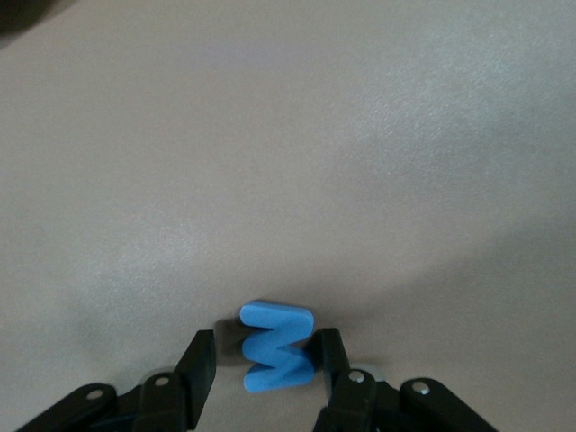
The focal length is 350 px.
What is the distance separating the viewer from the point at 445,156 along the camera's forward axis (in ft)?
0.495

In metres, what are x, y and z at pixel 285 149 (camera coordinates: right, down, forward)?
(-0.002, -0.031, 0.158)

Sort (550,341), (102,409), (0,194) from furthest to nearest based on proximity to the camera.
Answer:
(0,194) > (550,341) > (102,409)

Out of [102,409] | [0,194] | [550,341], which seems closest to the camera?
[102,409]

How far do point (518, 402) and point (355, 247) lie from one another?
0.097 metres

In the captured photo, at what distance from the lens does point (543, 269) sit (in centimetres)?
14.8

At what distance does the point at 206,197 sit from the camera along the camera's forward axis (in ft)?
0.532

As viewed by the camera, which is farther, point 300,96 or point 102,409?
point 300,96

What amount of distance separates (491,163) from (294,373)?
0.411 feet

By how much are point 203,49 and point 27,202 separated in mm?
115

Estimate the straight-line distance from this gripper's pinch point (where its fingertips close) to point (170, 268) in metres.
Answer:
0.058

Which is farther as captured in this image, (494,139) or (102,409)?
(494,139)

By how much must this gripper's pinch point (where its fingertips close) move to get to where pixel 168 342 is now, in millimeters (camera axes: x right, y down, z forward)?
(-47, 0, 2)

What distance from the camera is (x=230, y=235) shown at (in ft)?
0.530

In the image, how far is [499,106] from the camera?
0.148 m

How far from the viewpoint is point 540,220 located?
14.7 centimetres

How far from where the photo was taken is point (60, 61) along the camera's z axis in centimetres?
16.7

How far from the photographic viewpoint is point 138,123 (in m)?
0.165

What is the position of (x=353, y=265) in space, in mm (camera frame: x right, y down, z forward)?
(28, 22, 156)

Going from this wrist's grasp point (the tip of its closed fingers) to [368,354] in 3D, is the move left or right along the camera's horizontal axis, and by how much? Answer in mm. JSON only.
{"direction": "right", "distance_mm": 46}

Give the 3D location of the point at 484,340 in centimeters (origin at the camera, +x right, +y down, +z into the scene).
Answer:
(8.5, 5.4, 15.1)

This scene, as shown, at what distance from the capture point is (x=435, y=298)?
0.153m

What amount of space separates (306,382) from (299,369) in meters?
0.012

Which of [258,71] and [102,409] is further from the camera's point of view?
[258,71]

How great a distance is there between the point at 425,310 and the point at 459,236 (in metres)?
0.036

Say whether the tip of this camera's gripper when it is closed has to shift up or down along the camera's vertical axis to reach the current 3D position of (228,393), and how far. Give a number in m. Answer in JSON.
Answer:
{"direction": "down", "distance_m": 0.023}

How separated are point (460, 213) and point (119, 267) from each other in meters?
0.159
